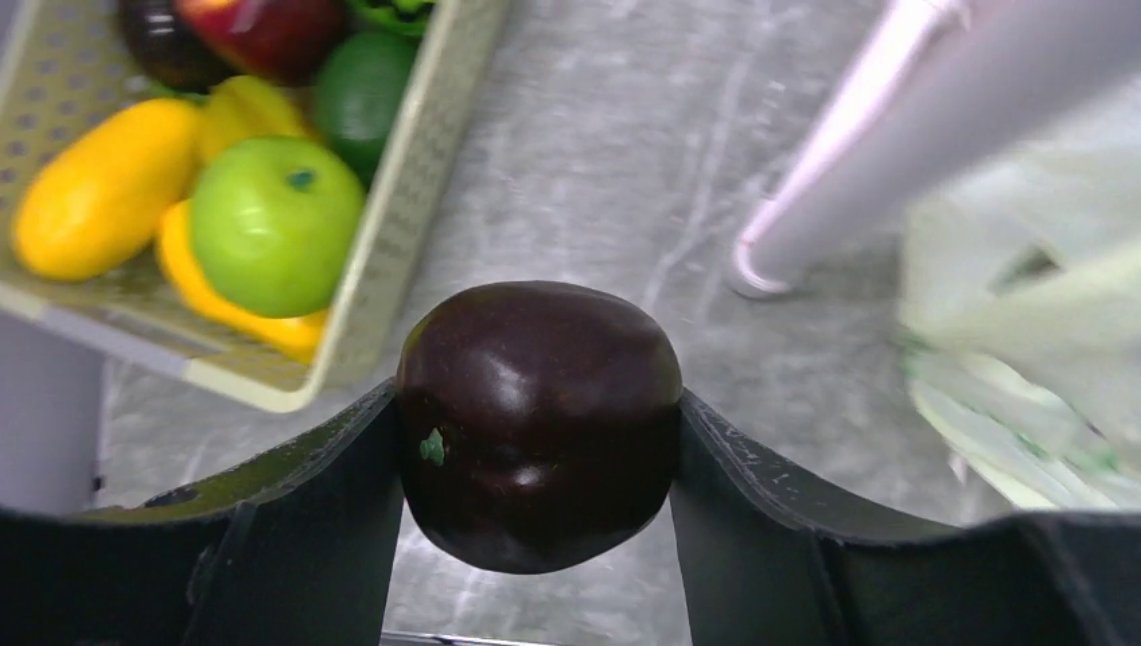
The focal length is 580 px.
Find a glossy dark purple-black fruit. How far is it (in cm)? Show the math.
Pixel: (540, 373)
Endpoints: (539, 281), (539, 572)
Size in the image = 572 - 281 = 291 px
True size ≈ 6.1 cm
Depth = focal length · true size / size in the image = 580 · 6.1 / 291 = 12.2 cm
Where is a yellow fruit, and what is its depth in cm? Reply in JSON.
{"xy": [101, 194], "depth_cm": 29.4}
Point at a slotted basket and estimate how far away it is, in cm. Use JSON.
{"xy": [69, 74], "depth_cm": 30.8}
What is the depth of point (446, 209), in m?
0.345
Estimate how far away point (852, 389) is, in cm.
31.7
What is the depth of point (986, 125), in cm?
10.7
